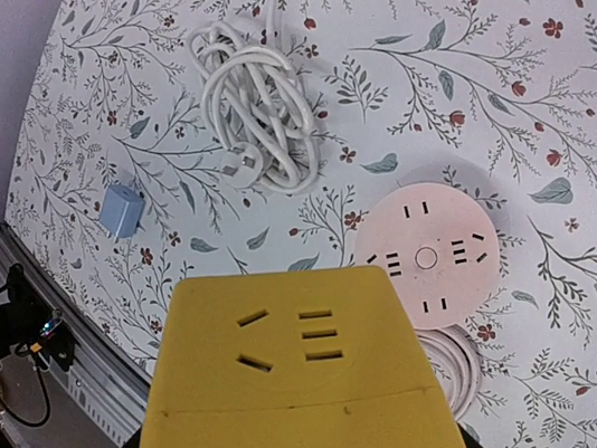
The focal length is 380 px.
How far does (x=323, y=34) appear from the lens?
0.942 ft

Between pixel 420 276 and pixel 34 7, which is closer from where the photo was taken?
pixel 420 276

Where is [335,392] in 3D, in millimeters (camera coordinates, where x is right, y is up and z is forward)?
(7, -31, 65)

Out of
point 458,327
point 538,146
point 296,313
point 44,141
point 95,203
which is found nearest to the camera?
point 296,313

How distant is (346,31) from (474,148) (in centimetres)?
13.6

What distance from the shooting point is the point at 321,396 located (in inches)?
2.53

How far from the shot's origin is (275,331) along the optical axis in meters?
0.08

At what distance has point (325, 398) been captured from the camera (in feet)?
0.21

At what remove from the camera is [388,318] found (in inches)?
3.27

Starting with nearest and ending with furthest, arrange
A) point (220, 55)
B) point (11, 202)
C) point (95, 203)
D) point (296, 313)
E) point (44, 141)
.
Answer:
point (296, 313), point (220, 55), point (95, 203), point (44, 141), point (11, 202)

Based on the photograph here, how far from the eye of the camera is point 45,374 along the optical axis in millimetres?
503

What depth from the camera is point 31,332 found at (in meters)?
0.45

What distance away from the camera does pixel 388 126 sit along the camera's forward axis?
275 mm

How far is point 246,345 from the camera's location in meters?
0.07

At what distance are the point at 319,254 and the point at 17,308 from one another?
1.499 feet

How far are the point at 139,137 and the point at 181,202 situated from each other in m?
0.09

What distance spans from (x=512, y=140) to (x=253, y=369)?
0.820 feet

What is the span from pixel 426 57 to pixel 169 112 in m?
0.24

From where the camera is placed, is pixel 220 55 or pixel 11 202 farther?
pixel 11 202

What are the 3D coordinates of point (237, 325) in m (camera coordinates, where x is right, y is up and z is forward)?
(-0.013, -0.022, 0.081)

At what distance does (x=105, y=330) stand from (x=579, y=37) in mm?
566

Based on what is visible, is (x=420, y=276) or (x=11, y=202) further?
(x=11, y=202)

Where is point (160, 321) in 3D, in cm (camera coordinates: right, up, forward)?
(-14.6, -10.3, 37.9)
